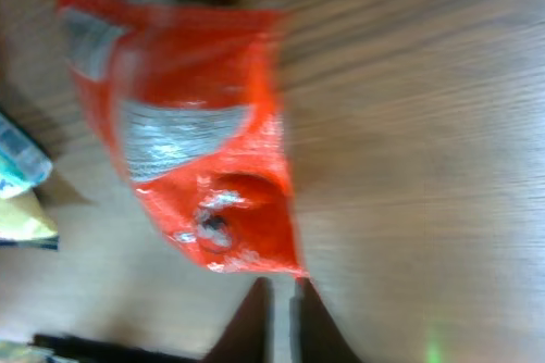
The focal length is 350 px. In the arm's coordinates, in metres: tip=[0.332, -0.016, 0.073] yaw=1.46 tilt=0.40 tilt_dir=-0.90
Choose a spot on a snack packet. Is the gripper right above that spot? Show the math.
Snack packet: at (171, 63)
Spot straight below the gripper: (336, 128)
Gap right in the picture ≈ -0.055 m
Gap up in the picture ≈ 0.037 m
Picture right, in the arm's axes = (cos(yaw), sin(yaw)) = (cos(1.46), sin(1.46)) = (0.111, 0.994)
Picture up, in the arm's axes = (-sin(yaw), cos(yaw)) = (-0.994, 0.111)
Move = gap right × picture right + gap up × picture up = -0.055 × (0.111, 0.994) + 0.037 × (-0.994, 0.111) = (-0.043, -0.051) m
New position = tip + move = (0.332, -0.016) + (-0.043, -0.051) = (0.289, -0.067) m
Distance to move = √((-0.043)² + (-0.051)²) = 0.067 m
Lined up (within 0.02 m)? 0.067 ≥ 0.02, so no
